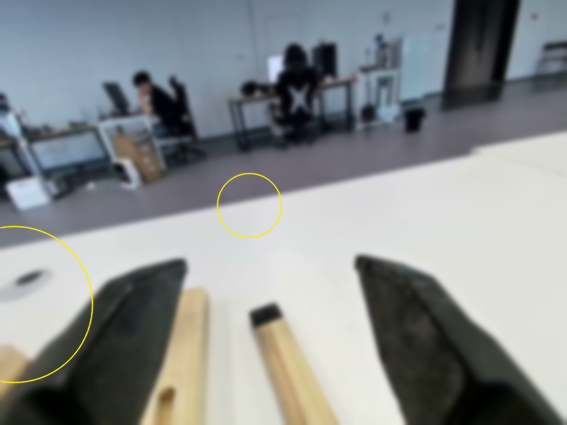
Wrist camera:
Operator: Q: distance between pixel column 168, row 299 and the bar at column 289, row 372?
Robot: About 116 millimetres apart.
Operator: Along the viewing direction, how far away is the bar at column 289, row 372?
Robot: I'd say 170 millimetres.
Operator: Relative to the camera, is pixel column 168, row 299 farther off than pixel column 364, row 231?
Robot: No.
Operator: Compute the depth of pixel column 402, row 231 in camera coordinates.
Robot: About 310 millimetres.
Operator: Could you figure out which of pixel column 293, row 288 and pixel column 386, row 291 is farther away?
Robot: I think pixel column 293, row 288.
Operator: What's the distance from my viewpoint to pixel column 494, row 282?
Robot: 229 millimetres or so.
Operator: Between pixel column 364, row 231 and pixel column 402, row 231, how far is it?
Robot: 41 millimetres
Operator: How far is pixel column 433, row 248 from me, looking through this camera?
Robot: About 277 millimetres.
